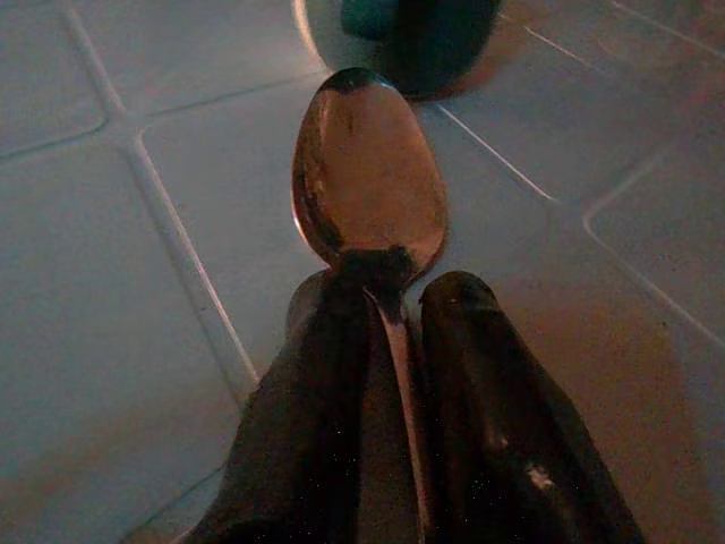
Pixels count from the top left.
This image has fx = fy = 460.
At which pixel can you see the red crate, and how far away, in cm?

I can't spot any red crate.

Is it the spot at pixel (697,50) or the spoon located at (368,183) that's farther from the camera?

The spot at pixel (697,50)

